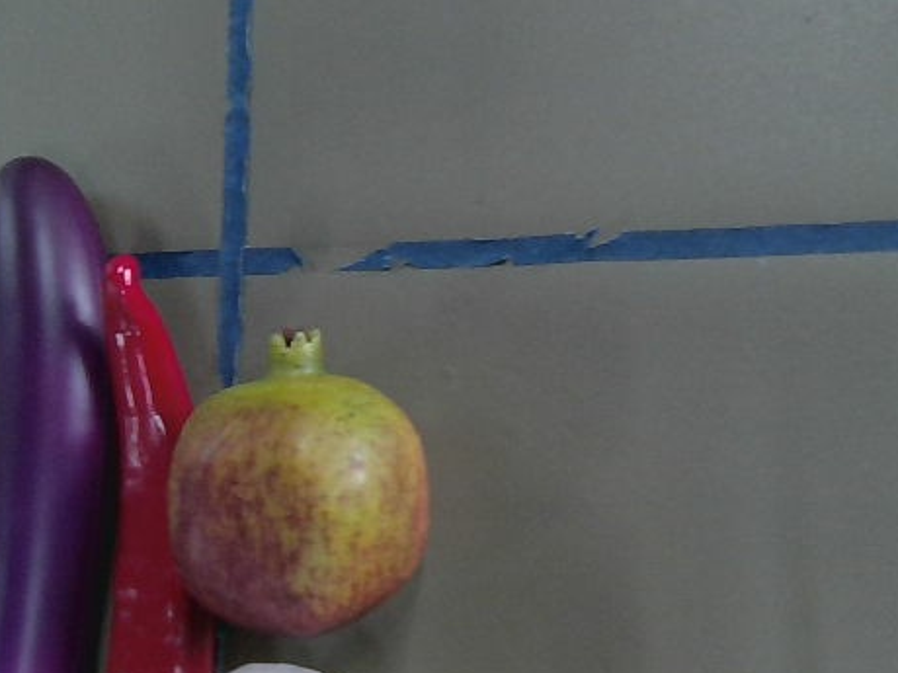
### If I stand where the camera is, which way do I move my hand to go from the red fruit at pixel [299, 467] to the eggplant, right or left?
Left

### If the box drawn around the red fruit at pixel [299, 467] is expanded until it covers the eggplant too, which vertical edge of the box stays where it was, the left or right one?
Right

